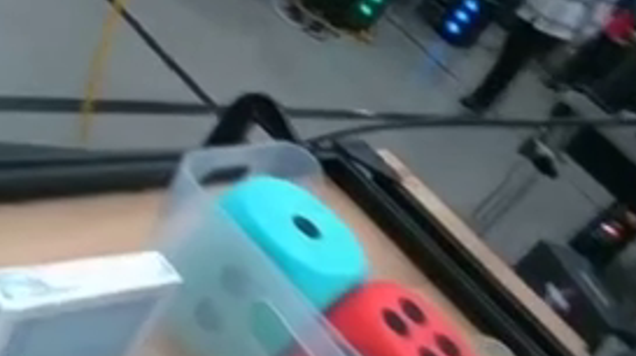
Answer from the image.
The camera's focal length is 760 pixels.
- Can you tell me if the cyan die at column 227, row 310 is narrow enough for a gripper that opens to 140mm? Reply YES or NO.
- YES
- Consider the red die at column 413, row 350. Is the cyan die at column 227, row 310 to its right or its left in the image?
- left
